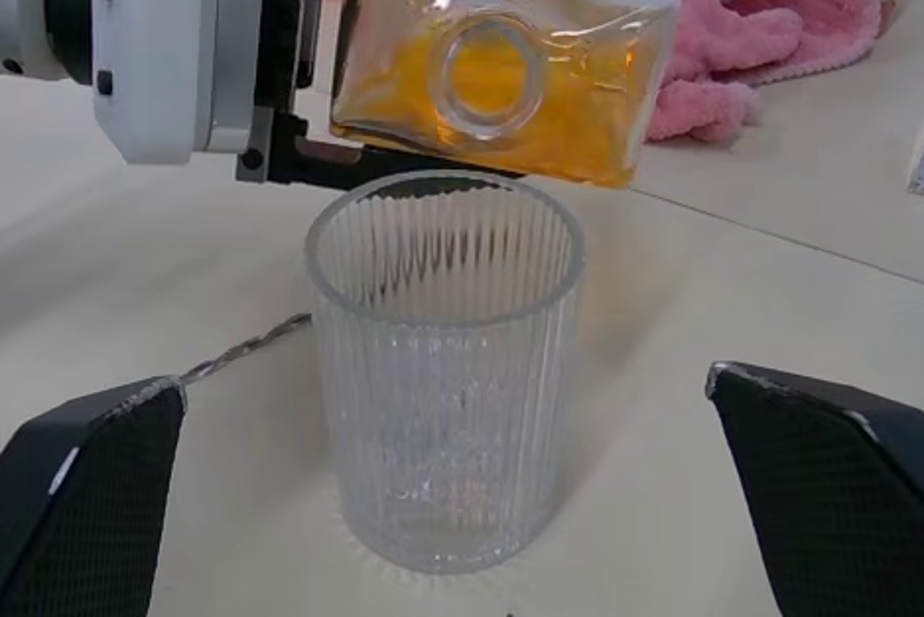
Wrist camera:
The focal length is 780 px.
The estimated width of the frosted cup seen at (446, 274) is 62 millimetres.
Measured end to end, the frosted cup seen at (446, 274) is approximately 111 millimetres.
